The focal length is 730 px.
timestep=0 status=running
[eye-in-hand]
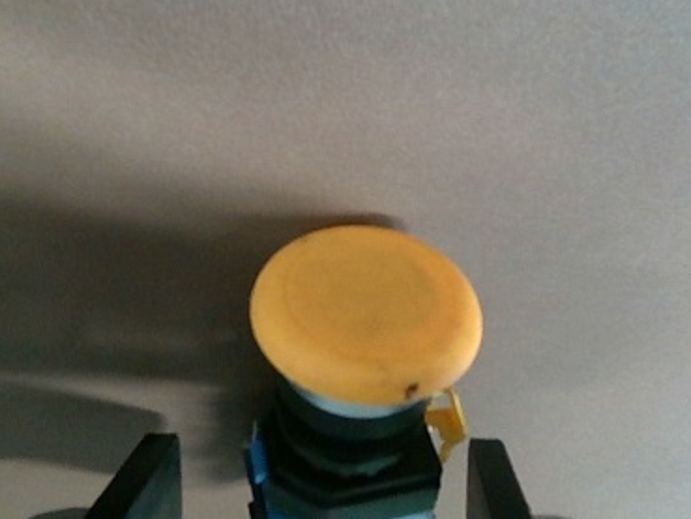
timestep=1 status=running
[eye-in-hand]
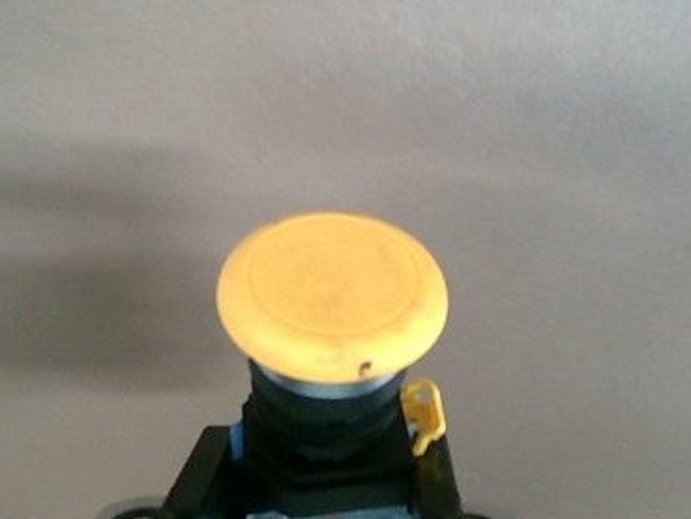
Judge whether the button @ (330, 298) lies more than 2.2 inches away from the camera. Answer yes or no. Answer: Yes
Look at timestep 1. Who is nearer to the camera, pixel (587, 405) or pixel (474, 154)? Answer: Pixel (474, 154) is closest.
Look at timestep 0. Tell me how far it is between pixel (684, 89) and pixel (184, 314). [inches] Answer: approx 4.0 inches
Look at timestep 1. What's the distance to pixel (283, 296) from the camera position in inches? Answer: It's roughly 4.6 inches from the lens.
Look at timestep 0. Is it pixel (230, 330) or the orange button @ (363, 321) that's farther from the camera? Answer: Farther: pixel (230, 330)
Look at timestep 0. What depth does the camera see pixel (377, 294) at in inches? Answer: Close to 4.6 inches.
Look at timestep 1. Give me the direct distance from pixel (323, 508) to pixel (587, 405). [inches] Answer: roughly 7.0 inches
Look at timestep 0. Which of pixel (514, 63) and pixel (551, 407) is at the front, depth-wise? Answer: That's pixel (514, 63).
